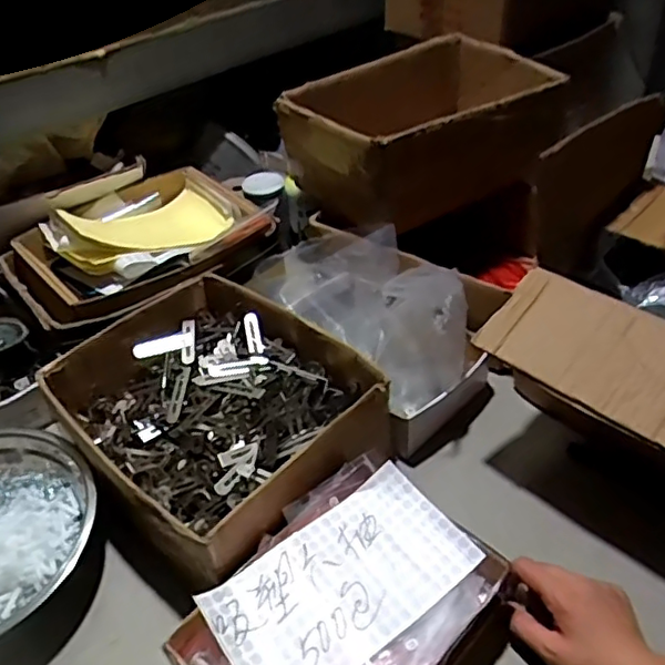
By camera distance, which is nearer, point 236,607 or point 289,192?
point 236,607

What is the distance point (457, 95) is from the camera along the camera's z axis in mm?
1022

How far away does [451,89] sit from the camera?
1.01 metres

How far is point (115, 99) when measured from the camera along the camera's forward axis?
0.92 meters

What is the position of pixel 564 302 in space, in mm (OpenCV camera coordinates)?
(220, -29, 623)

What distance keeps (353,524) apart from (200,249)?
0.41 metres

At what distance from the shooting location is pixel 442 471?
0.73 m

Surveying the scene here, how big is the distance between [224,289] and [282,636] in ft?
1.35

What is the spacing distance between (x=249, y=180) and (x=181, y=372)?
13.51 inches

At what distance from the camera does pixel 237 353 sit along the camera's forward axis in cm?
77.2

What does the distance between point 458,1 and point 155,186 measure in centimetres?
51.1

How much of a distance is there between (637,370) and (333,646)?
348 mm

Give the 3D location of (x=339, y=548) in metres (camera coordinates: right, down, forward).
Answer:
(0.006, 0.193, 0.587)

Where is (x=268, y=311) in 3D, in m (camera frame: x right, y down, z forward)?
(-0.075, -0.024, 0.774)

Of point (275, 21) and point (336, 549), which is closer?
point (336, 549)

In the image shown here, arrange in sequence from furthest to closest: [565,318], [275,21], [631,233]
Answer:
[275,21] → [631,233] → [565,318]

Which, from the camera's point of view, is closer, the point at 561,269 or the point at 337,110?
the point at 561,269

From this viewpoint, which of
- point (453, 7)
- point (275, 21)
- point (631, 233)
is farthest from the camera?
point (275, 21)

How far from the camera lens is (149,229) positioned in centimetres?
96.3

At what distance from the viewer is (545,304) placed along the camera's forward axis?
0.63m

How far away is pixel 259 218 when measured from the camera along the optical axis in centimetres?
86.4

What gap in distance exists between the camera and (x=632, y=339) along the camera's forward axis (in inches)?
23.03

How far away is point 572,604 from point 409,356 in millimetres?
309
